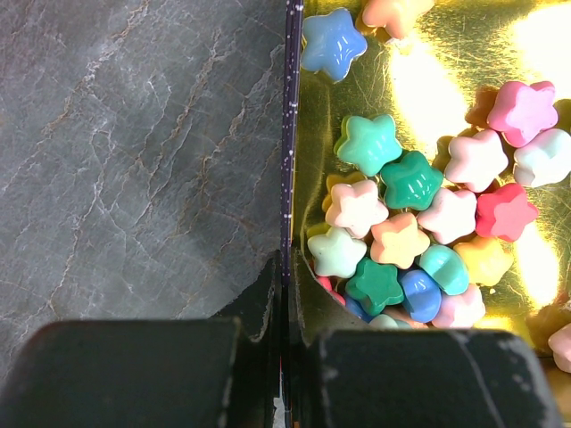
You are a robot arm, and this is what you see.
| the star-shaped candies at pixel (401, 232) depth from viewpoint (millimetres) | 137 |
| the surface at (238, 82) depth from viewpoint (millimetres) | 150 |
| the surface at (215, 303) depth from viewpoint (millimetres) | 170 |
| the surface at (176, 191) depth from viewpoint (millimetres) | 159 |
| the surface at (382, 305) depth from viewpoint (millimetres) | 143 |
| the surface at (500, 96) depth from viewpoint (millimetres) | 130 |
